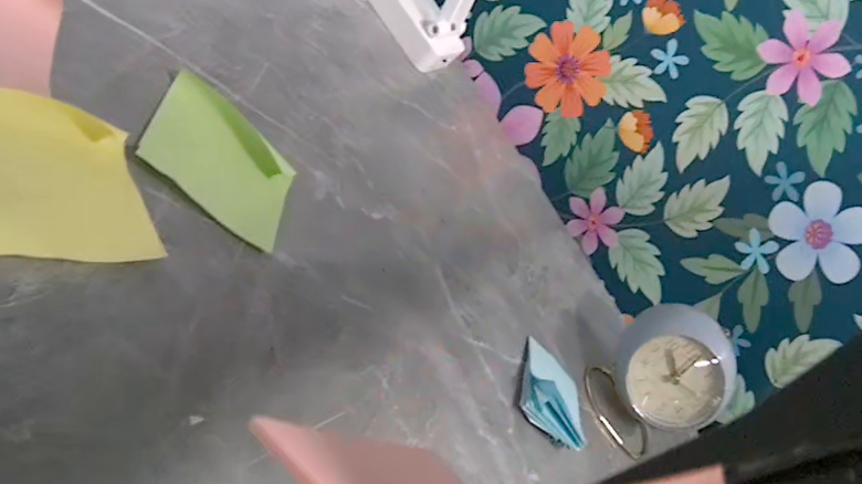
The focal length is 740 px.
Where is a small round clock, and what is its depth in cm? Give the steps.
Position in the image: (676, 367)
Edge pixels: (663, 427), (688, 306)
Span in the image = sqrt((688 - 663)**2 + (427 - 306)**2) = 124 px
Physical span ~ 8.6 cm
Depth = focal length * physical span / span in the image = 740 * 8.6 / 124 = 51.3 cm
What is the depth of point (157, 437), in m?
0.271
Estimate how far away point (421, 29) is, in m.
0.615
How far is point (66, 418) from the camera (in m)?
0.249
